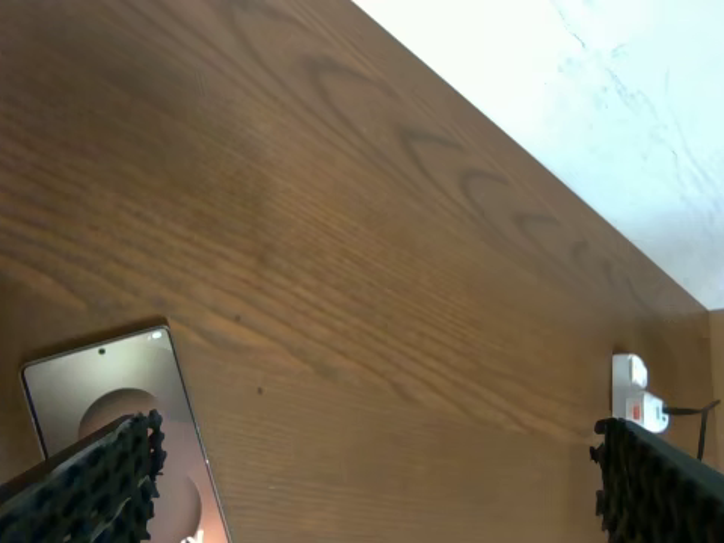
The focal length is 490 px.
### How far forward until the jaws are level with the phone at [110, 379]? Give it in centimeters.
~15.0 cm

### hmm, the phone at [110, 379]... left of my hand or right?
left

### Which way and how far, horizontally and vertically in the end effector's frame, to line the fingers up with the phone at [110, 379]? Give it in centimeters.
15.9 cm to the left / 10.4 cm down

